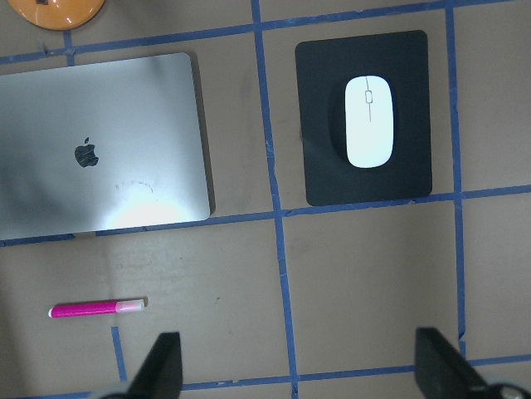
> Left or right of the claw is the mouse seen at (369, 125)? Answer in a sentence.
To line up with the mouse seen at (369, 125), the gripper must shift right.
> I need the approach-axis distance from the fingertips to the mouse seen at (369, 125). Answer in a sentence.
The gripper's remaining advance to be level with the mouse seen at (369, 125) is 32.5 centimeters.
